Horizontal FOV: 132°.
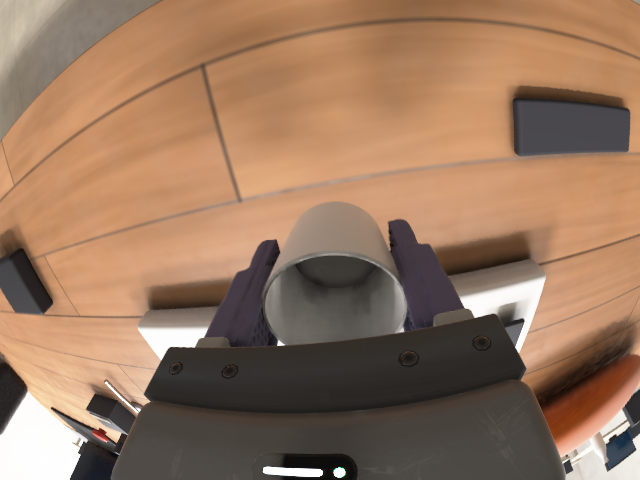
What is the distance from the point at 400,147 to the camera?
0.657ft

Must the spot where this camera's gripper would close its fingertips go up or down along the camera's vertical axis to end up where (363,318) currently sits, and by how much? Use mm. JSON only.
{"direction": "down", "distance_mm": 34}

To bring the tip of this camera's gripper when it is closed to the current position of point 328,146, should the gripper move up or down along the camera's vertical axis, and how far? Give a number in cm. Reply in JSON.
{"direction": "up", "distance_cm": 7.8}

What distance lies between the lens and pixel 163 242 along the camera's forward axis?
0.25 meters

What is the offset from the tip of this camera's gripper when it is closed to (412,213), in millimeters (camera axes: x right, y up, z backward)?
(69, 29, -72)

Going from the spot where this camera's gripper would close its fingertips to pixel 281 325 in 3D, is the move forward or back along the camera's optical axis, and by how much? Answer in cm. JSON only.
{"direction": "back", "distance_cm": 3.1}

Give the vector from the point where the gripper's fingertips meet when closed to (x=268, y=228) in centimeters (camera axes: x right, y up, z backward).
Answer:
(-5.3, 1.7, -8.6)

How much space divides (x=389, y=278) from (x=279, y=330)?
0.190ft

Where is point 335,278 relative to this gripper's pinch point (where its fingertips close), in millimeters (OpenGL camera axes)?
(0, -16, -9)

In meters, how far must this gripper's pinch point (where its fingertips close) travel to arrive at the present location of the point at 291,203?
0.09

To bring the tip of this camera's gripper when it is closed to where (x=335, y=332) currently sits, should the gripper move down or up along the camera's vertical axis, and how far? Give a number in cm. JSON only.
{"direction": "down", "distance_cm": 4.0}

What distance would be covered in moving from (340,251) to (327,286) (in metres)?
0.07

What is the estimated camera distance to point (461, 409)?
0.04 metres

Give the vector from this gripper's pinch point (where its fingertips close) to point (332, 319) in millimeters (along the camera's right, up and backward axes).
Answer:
(-2, -36, 10)

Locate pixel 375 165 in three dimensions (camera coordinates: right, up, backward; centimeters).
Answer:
(4.3, 5.8, -20.8)

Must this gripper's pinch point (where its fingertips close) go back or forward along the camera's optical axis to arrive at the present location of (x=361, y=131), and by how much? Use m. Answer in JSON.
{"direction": "forward", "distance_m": 0.043}

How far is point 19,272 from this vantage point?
0.26 m

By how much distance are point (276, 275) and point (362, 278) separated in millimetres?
74

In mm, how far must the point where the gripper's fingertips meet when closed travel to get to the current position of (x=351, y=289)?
26

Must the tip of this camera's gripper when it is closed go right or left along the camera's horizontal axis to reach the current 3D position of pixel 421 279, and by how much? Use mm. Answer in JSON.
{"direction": "right", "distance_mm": 27}
